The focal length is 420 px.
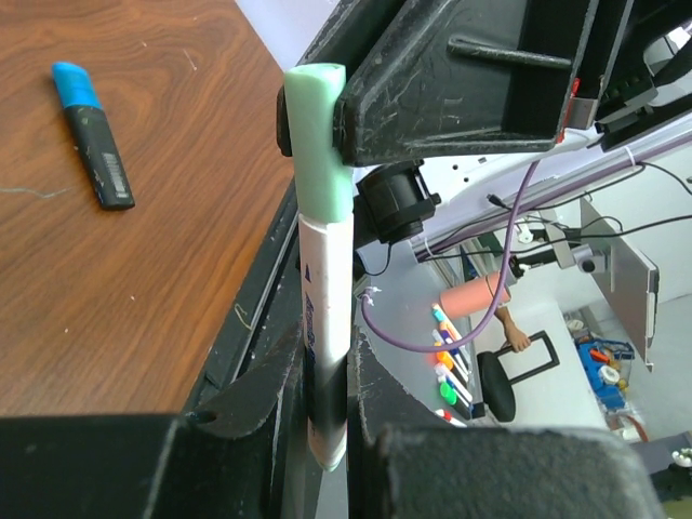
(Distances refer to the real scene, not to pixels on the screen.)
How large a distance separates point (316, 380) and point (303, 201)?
0.05 metres

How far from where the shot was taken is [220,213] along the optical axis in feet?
1.29

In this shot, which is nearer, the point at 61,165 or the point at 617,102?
the point at 617,102

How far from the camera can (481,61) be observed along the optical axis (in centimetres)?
10.3

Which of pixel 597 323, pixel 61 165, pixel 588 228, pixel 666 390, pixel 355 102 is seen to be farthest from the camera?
pixel 597 323

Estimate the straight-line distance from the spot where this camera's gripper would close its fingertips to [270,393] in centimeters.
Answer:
6.2

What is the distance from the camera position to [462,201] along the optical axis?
812 mm

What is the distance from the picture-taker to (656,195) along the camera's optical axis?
1934mm

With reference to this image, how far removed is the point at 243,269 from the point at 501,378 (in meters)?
1.79

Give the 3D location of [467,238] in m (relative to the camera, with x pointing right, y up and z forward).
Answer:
(0.229, 0.049, 0.841)

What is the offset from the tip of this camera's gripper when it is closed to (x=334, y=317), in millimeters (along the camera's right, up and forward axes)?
(4, 11, -42)

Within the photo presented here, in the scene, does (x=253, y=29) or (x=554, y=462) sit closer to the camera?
(x=554, y=462)

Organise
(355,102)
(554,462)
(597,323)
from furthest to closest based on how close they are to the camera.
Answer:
(597,323) > (355,102) > (554,462)

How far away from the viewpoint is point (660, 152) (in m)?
0.68

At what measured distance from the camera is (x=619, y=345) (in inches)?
98.23

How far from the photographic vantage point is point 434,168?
0.47 m

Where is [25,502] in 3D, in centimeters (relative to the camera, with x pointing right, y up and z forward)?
(-2.3, -1.6, 2.9)

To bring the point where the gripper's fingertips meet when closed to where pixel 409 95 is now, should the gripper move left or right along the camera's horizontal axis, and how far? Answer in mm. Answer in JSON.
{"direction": "right", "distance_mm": 20}

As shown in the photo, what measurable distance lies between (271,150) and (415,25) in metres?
0.47

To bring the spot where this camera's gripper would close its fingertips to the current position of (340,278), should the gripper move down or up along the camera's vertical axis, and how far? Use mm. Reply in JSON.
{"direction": "up", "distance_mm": 21}

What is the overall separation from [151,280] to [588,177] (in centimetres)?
72.0

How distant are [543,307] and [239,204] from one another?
2.72 m

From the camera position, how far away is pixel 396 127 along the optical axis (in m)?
0.09

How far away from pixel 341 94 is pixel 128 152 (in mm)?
308

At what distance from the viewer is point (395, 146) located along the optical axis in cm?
8.7

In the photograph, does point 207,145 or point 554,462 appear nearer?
point 554,462

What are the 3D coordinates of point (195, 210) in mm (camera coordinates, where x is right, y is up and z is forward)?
(-138, 46, 367)
